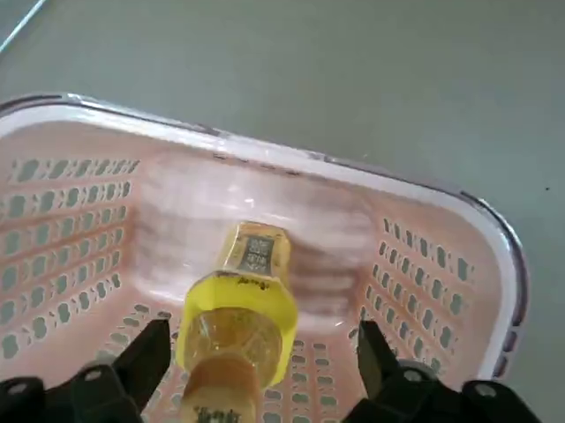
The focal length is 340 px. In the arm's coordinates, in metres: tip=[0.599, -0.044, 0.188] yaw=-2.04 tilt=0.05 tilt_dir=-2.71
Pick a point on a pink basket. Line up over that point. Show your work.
Pink basket: pixel (122, 200)
Where the gripper would land: (266, 320)
Gap right in the image ≈ -0.132 m
Gap up in the image ≈ 0.042 m
Image right, in the arm's axes = (cos(yaw), sin(yaw)) = (cos(-2.04), sin(-2.04)) = (-0.452, -0.892)
Image up, in the arm's axes = (-sin(yaw), cos(yaw)) = (0.892, -0.452)
Move = gap right * image right + gap up * image up = -0.132 * (-0.452, -0.892) + 0.042 * (0.892, -0.452) = (0.097, 0.099) m
New position = tip + move = (0.599, -0.044) + (0.097, 0.099) = (0.696, 0.055) m
Length of the move = sqrt(0.097^2 + 0.099^2) = 0.139 m
Lined up already (within 0.02 m)? 0.139 >= 0.02, so no
